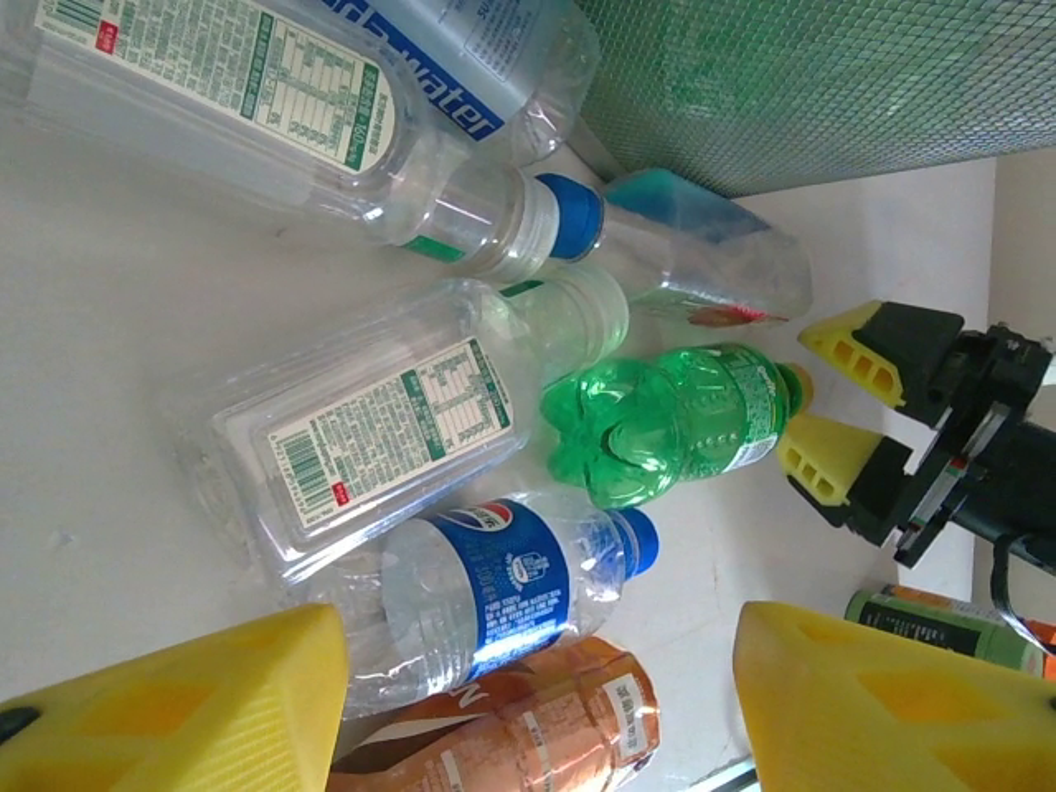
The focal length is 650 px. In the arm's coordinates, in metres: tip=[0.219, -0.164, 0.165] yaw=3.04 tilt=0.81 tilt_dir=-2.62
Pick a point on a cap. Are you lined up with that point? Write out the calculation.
Cap: pixel (581, 210)
Where the gripper would land if lowered straight down: (308, 535)
Offset right in the image ≈ 0.109 m
Offset up in the image ≈ 0.102 m
Image right, in the arm's axes = (cos(yaw), sin(yaw)) = (cos(3.04), sin(3.04)) = (-0.995, 0.101)
Image up, in the arm's axes = (-sin(yaw), cos(yaw)) = (-0.101, -0.995)
Move = offset right × image right + offset up × image up = 0.109 × (-0.995, 0.101) + 0.102 × (-0.101, -0.995) = (-0.119, -0.090) m
New position = tip + move = (0.219, -0.164) + (-0.119, -0.090) = (0.100, -0.254) m
Distance to move = √((-0.119)² + (-0.090)²) = 0.149 m
Lined up (within 0.02 m)? 0.149 ≥ 0.02, so no
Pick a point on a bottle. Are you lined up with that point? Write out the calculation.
Bottle: pixel (695, 411)
Where the gripper would land if lowered straight down: (308, 535)
Offset right in the image ≈ 0.160 m
Offset up in the image ≈ 0.024 m
Image right, in the arm's axes = (cos(yaw), sin(yaw)) = (cos(3.04), sin(3.04)) = (-0.995, 0.101)
Image up, in the arm's axes = (-sin(yaw), cos(yaw)) = (-0.101, -0.995)
Move = offset right × image right + offset up × image up = 0.160 × (-0.995, 0.101) + 0.024 × (-0.101, -0.995) = (-0.162, -0.008) m
New position = tip + move = (0.219, -0.164) + (-0.162, -0.008) = (0.057, -0.172) m
Distance to move = √((-0.162)² + (-0.008)²) = 0.162 m
Lined up (within 0.02 m)? 0.162 ≥ 0.02, so no
